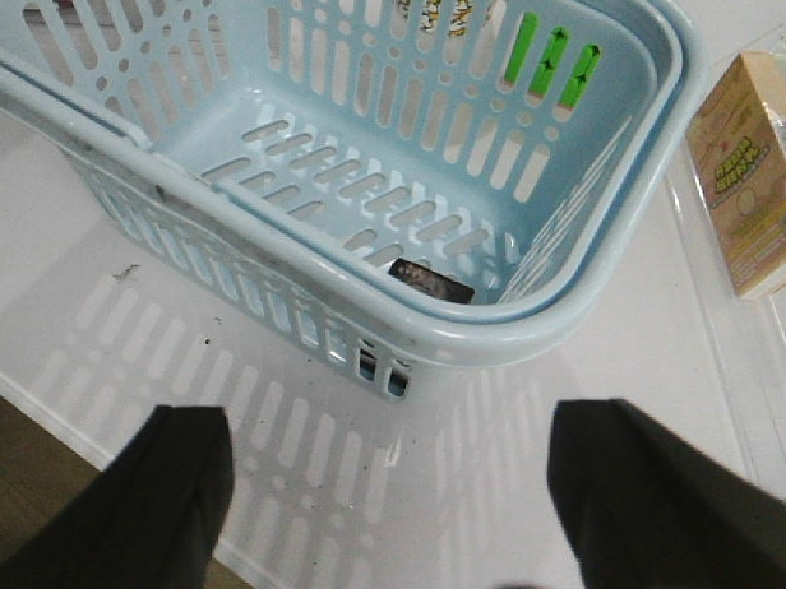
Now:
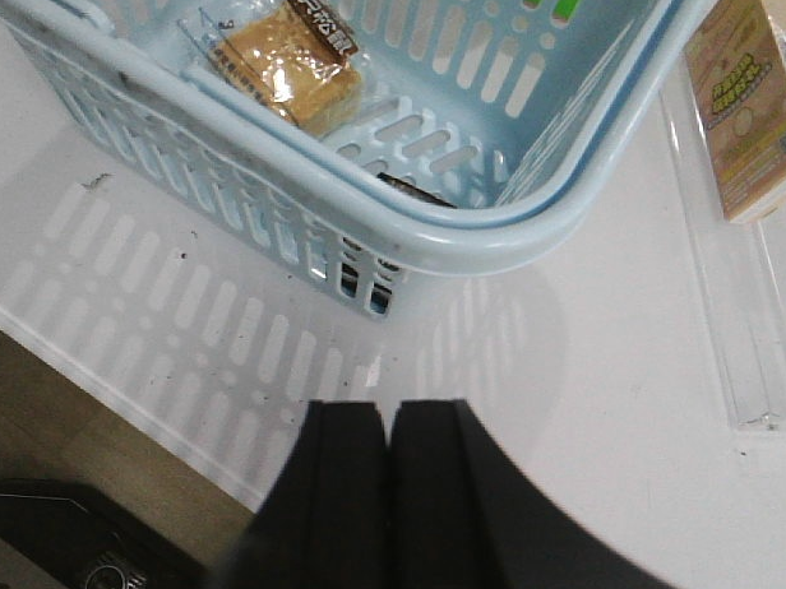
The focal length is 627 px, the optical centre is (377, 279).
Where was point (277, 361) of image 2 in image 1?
[298, 445]
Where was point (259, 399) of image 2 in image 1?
[280, 485]
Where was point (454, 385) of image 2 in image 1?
[474, 468]
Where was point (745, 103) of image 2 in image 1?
[747, 184]
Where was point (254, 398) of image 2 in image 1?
[275, 484]
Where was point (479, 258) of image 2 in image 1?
[492, 351]
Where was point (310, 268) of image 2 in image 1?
[329, 352]
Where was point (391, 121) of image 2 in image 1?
[405, 207]
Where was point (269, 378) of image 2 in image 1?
[290, 462]
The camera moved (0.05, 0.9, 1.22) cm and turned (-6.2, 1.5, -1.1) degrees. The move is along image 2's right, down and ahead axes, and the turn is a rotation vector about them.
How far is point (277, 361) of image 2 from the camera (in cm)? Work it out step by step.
Match in image 1: (298, 445)
Lens distortion: small
With the camera's turn undone = (298, 445) rotated by (6.2, -1.5, 1.1) degrees = (281, 373)
Shift in y = 373 - 361 = 12 px
Pixels from centre = 373 - 279 = 94 px
Depth = (focal length * move down - pixels from centre * move ahead) / shift = (627 * 0.9 - 94 * 1.22) / 12 = (564.3 - 114.68) / 12 = 449.62 / 12 = 37.5 cm
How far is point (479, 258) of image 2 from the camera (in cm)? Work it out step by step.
Match in image 1: (492, 351)
Lens distortion: small
With the camera's turn undone = (492, 351) rotated by (6.2, -1.5, 1.1) degrees = (474, 285)
Shift in y = 285 - 258 = 27 px
Pixels from centre = 285 - 279 = 6 px
Depth = (focal length * move down - pixels from centre * move ahead) / shift = (627 * 0.9 - 6 * 1.22) / 27 = (564.3 - 7.32) / 27 = 556.98 / 27 = 20.6 cm
